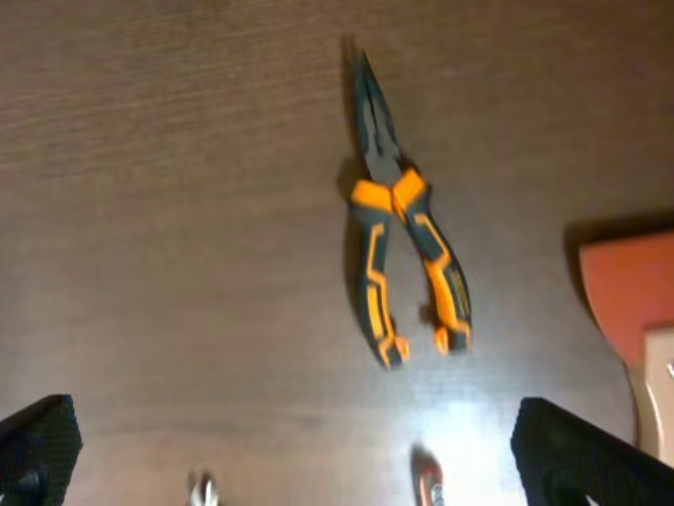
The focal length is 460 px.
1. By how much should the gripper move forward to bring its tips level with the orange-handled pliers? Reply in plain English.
Still 15.3 cm.
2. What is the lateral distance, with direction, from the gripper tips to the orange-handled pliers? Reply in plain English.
Roughly 5.2 cm right for the orange-handled pliers.
